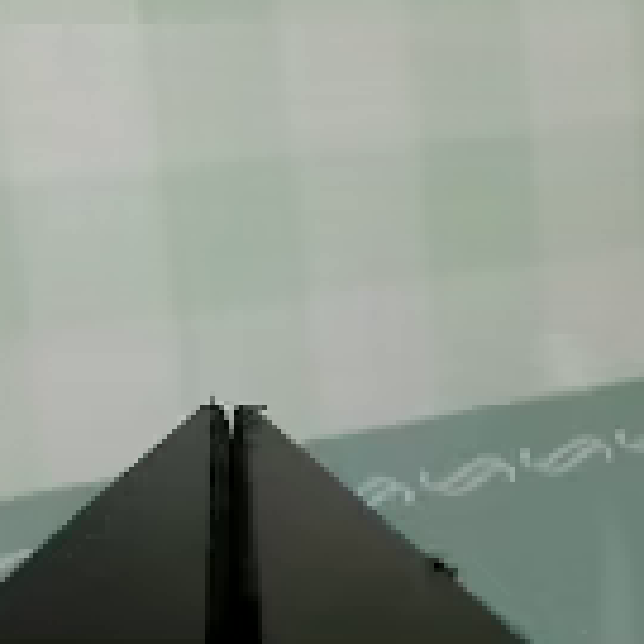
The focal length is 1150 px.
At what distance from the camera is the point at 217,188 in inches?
12.24

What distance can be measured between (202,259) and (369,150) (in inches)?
2.30

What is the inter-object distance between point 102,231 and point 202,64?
0.174 ft

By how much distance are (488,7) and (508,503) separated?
14.8cm

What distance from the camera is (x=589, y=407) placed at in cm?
36.2

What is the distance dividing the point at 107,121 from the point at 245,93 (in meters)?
0.040

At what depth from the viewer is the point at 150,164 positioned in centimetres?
30.3

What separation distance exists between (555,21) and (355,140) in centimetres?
7.6

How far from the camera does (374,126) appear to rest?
32.7cm

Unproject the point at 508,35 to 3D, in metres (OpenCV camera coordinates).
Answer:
(0.055, -0.085, 0.341)

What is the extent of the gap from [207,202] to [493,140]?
0.296 feet

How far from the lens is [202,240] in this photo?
1.019 ft

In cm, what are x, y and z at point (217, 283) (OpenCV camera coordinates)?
(-2.9, -1.0, 31.4)

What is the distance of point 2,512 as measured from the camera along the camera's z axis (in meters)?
0.296

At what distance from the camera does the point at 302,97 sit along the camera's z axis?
1.043 ft

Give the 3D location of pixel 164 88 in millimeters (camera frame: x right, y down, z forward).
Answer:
(-42, -63, 303)

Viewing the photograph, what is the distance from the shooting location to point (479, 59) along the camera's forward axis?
338 millimetres

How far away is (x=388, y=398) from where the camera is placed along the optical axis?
0.336 meters
